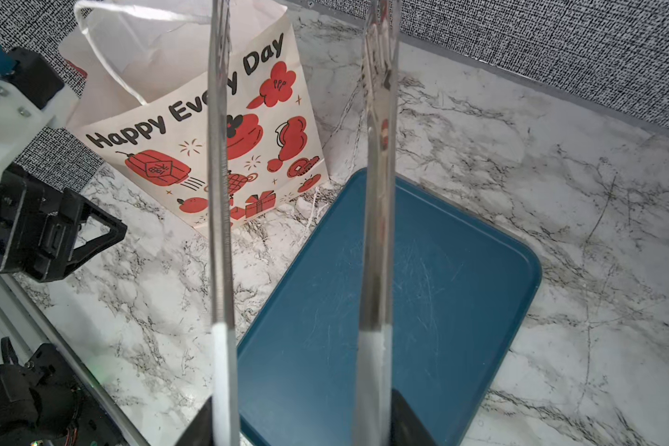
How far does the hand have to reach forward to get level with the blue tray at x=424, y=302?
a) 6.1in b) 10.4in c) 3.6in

b

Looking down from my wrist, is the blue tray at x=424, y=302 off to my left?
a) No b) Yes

a

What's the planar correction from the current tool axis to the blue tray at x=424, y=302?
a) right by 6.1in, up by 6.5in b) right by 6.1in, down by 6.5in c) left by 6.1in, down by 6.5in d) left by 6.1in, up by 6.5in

b

